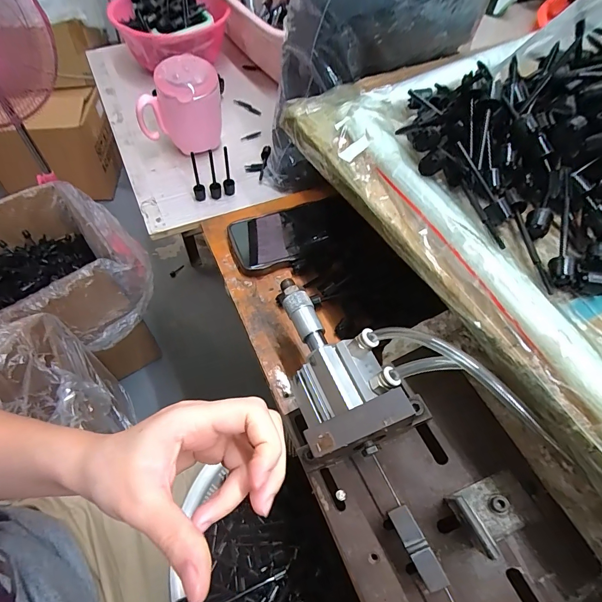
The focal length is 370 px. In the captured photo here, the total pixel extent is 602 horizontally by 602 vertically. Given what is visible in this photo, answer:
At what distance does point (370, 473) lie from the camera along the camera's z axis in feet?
0.924

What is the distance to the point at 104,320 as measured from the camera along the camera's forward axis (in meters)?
0.827

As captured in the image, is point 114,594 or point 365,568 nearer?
point 365,568

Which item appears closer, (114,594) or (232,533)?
(114,594)

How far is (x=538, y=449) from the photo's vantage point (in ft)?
0.926

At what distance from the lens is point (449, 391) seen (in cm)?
32.0

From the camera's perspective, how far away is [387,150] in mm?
313

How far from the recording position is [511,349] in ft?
0.751

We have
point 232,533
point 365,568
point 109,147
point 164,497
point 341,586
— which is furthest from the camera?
point 109,147

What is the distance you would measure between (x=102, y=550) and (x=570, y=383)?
0.449 metres

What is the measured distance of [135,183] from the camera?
20.08 inches

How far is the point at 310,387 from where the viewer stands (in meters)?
0.285

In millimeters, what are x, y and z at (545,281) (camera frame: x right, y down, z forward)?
(154, -9, 259)

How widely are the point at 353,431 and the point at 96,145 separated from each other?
153.7 cm

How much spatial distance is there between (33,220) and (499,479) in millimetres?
1093

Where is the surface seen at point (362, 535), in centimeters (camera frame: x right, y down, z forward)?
(4.5, 17.8, 26.1)

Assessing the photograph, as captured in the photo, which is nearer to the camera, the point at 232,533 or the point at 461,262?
the point at 461,262

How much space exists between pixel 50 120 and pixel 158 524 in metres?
1.516

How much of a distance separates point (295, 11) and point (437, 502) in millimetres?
492

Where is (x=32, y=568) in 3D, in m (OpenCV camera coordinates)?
(-0.221, 0.220, 0.253)

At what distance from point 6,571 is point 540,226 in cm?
42.3

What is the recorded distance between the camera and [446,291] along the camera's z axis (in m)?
0.258

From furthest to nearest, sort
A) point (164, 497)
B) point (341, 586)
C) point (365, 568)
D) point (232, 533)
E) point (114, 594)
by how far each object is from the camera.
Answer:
point (232, 533) → point (341, 586) → point (114, 594) → point (365, 568) → point (164, 497)
